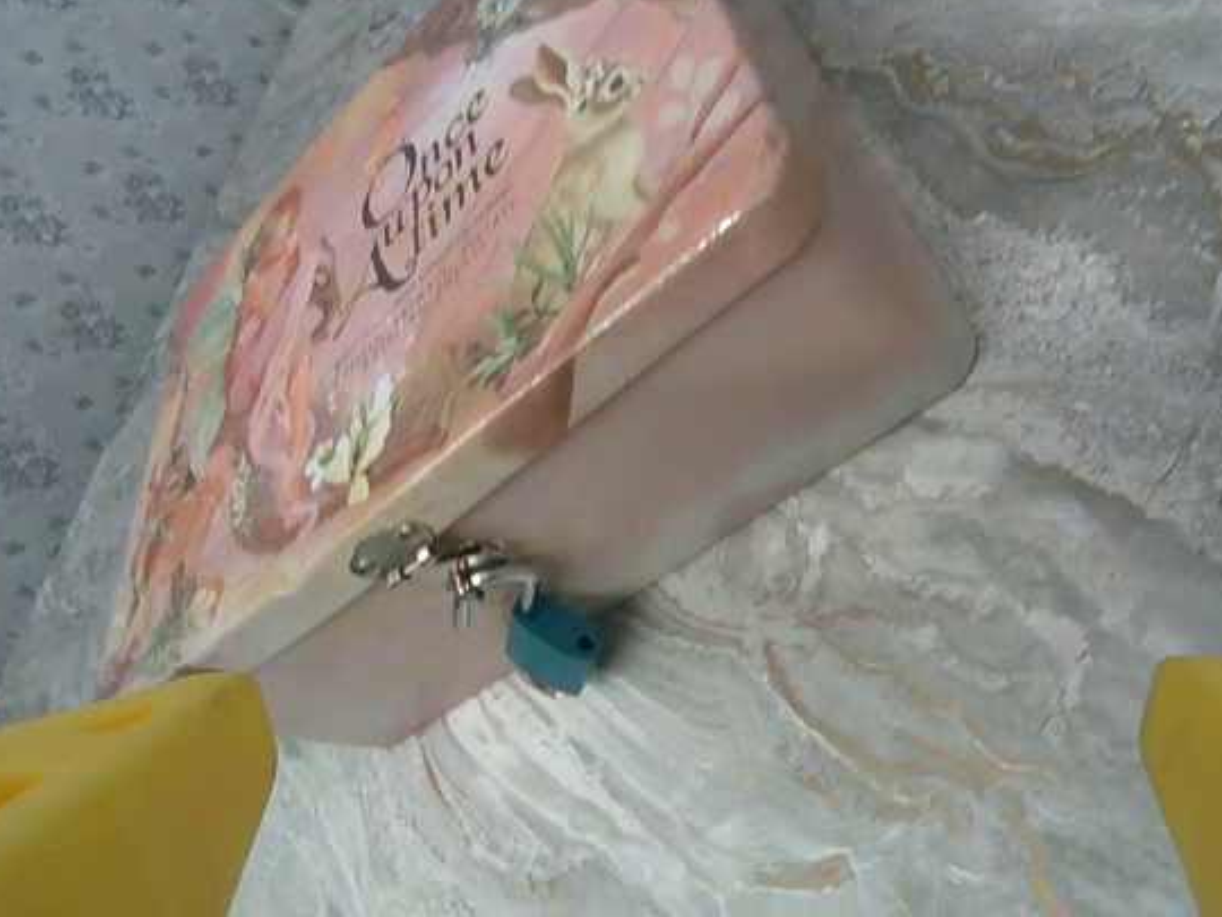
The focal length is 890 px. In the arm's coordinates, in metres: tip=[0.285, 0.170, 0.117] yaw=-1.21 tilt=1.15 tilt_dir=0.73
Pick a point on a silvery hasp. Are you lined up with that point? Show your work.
Silvery hasp: at (419, 560)
Where the gripper would land if lowered vertically: (1065, 801)
Error right in the picture: about -0.105 m
Error up in the picture: about 0.051 m
Picture right, in the arm's axes = (cos(yaw), sin(yaw)) = (cos(-1.21), sin(-1.21)) = (0.353, -0.936)
Picture up, in the arm's axes = (-sin(yaw), cos(yaw)) = (0.936, 0.353)
Move = error right * picture right + error up * picture up = -0.105 * (0.353, -0.936) + 0.051 * (0.936, 0.353) = (0.011, 0.116) m
Goal = tip + move = (0.285, 0.170) + (0.011, 0.116) = (0.296, 0.286) m
Length of the move = sqrt(0.011^2 + 0.116^2) = 0.117 m
Lined up (within 0.02 m)? 0.117 >= 0.02, so no
